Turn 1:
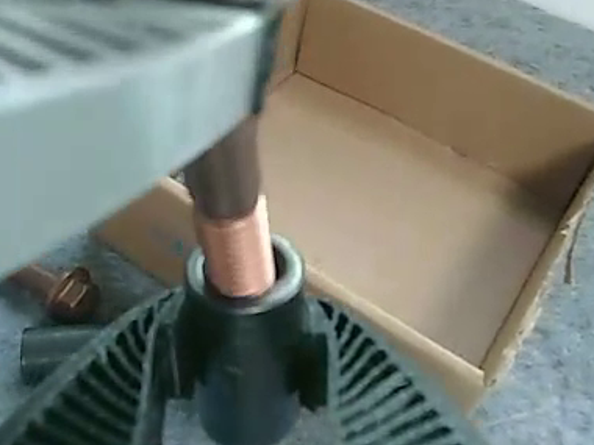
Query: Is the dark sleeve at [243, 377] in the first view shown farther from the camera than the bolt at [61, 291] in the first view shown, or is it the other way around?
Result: the bolt
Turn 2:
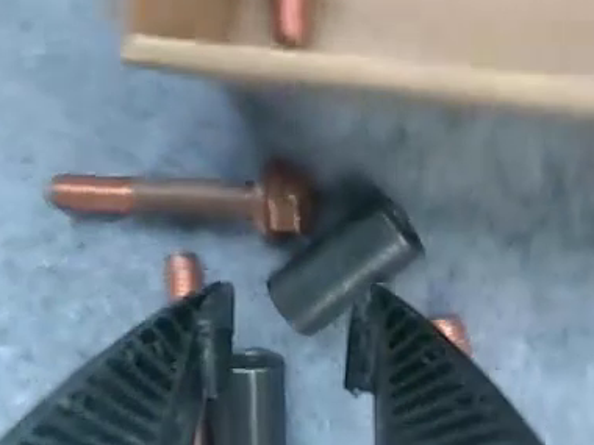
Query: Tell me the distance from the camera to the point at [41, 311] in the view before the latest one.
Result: 25.3 centimeters from the camera.
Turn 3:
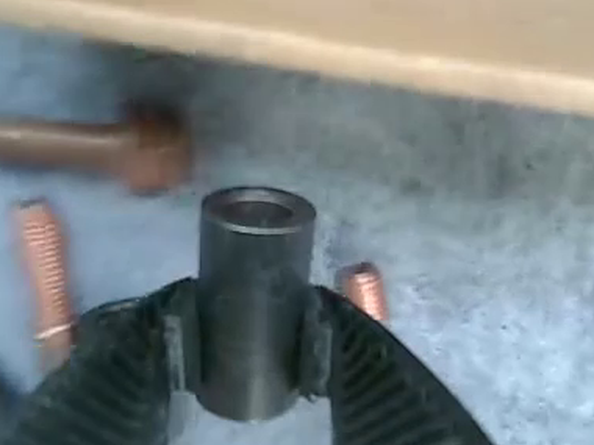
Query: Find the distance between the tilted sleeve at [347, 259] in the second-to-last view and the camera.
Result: Depth: 16.2 centimeters.
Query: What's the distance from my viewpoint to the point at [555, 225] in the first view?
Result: About 31.9 centimeters from the camera.
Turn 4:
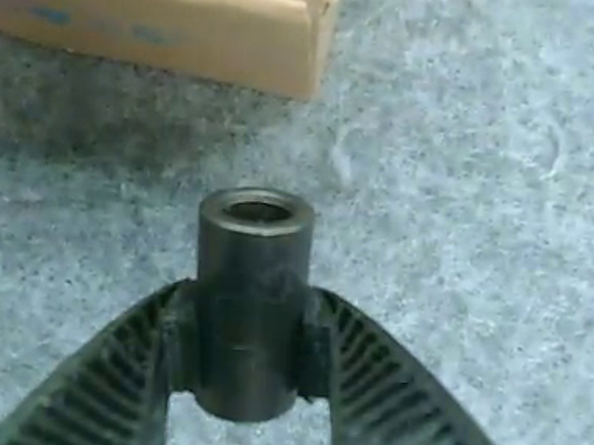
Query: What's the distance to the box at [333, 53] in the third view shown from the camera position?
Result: Looks like 8.9 centimeters.
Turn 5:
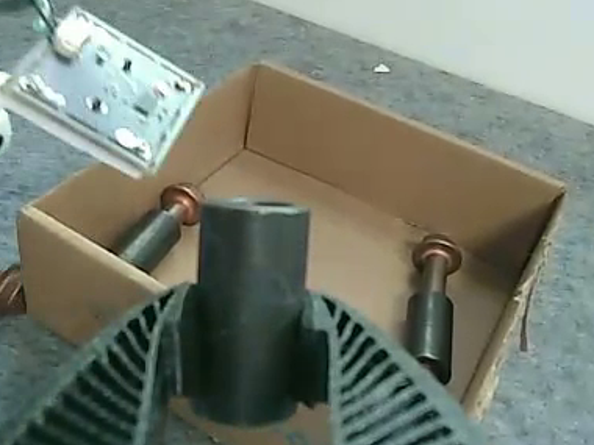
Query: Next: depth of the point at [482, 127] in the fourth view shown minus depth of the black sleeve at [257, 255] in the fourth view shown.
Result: 6.9 centimeters farther.
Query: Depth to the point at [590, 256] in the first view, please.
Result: Approximately 31.1 centimeters.
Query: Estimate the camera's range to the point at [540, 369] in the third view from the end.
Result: Close to 16.3 centimeters.
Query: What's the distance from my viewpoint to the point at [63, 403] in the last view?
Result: Roughly 9.2 centimeters from the viewpoint.
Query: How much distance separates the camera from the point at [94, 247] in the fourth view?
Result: It's 17.8 centimeters away.
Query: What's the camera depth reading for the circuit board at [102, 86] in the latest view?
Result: Roughly 16.8 centimeters from the viewpoint.
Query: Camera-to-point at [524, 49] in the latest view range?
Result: I'd say 44.5 centimeters.
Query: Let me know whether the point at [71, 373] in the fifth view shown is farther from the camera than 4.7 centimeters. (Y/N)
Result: Y
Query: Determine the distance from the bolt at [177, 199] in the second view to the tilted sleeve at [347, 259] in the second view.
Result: 4.8 centimeters
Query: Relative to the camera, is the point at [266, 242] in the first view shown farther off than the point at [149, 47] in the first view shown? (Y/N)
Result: Y
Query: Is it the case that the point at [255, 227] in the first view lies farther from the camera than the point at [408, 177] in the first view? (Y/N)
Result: N
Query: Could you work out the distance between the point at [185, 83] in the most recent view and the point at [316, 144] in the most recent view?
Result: Close to 16.4 centimeters.
